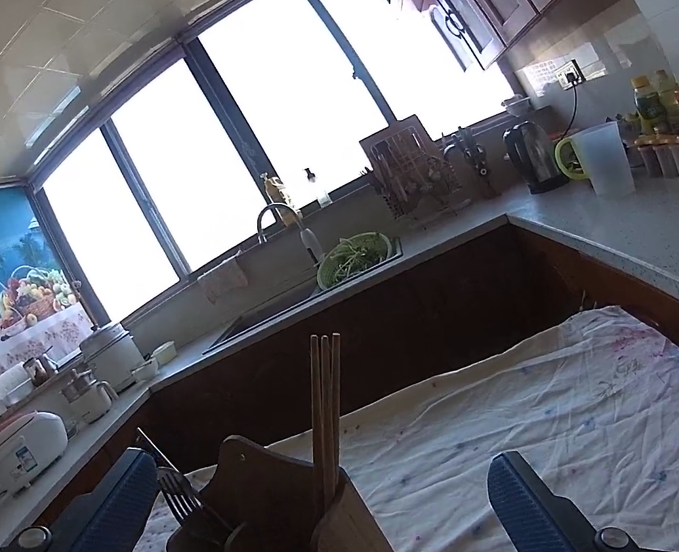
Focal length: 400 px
Q: Give me the depth of the spot at 73,55. Answer in feet. Roughly is fine.
A: 5
Q: how far away is the spot at 475,309 from the camera in this shot
Answer in feet. Roughly is fine.
A: 4
Q: Give me the depth of the spot at 276,138. Answer in feet. Roughly is fine.
A: 6
Q: How far is the spot at 386,280 from where the picture was taken, in feet? Roughly is fine.
A: 4
Q: Tell me if the spot at 637,277 is nearer to the camera than 2.6 ft. Answer yes or no.
A: Yes
Q: I'd like to know the distance between the spot at 386,280 and the spot at 368,218. Answer in feet. Roughly is fine.
A: 2
Q: Is the distance from the camera to the spot at 85,302 smaller than the distance from the camera to the spot at 368,218? Answer yes or no.
A: No
